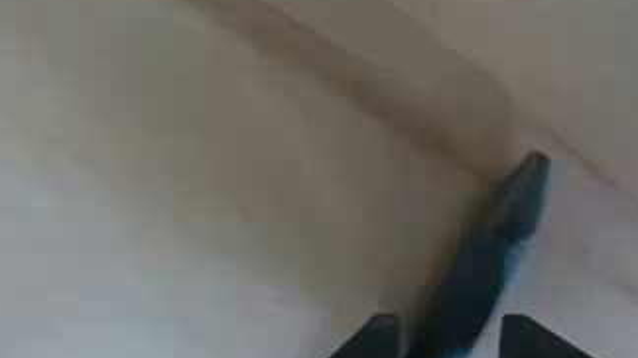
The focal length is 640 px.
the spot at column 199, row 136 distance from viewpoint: 0.10 m.
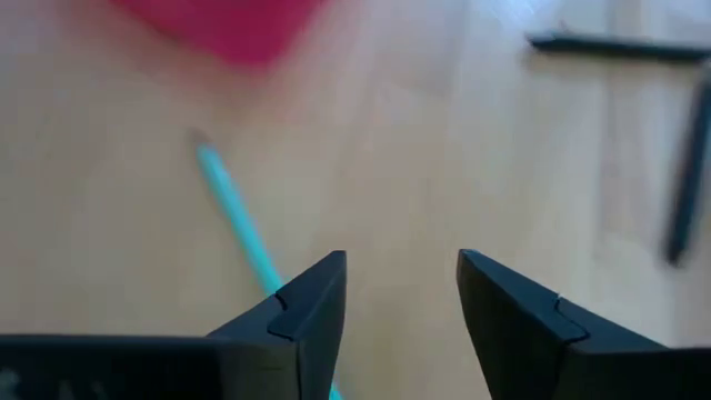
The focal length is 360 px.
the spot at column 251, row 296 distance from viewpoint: 0.15 m.
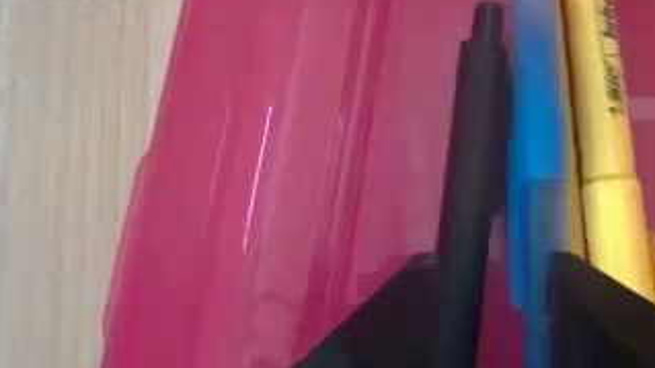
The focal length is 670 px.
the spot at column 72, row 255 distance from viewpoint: 0.16 m.
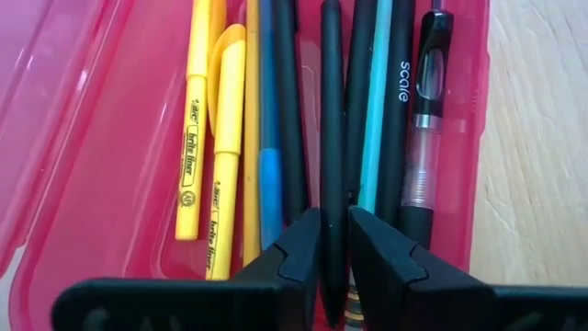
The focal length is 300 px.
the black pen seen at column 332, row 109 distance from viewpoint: 0.11 m.
